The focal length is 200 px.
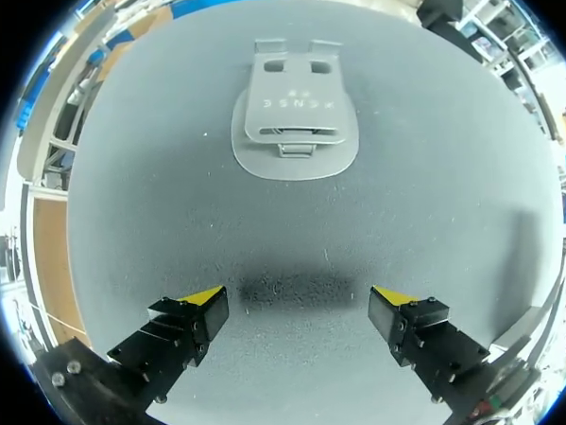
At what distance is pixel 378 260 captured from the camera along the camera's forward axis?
0.116 metres

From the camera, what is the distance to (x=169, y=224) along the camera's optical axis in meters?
0.120

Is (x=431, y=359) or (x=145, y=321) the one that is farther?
(x=145, y=321)

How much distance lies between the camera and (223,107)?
125 millimetres

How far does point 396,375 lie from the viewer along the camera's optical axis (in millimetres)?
107

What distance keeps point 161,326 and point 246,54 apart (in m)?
0.194

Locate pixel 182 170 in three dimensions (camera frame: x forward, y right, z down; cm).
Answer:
(12.3, -6.9, -2.9)

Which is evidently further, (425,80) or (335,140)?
(425,80)

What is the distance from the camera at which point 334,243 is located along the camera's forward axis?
0.386ft

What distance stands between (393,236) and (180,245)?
14.3 cm

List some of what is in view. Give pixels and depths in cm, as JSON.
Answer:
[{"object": "table", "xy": [459, 205], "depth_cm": 11.8}, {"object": "metal phone stand", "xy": [294, 119], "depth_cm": 10.2}]

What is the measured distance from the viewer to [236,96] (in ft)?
0.413

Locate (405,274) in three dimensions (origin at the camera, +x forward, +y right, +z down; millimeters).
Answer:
(115, 85, 42)

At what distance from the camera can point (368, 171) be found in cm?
12.1

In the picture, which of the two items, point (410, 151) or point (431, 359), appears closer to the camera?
point (431, 359)

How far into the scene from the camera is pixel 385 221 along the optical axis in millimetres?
118

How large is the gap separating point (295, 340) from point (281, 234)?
73 mm

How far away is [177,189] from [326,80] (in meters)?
0.122
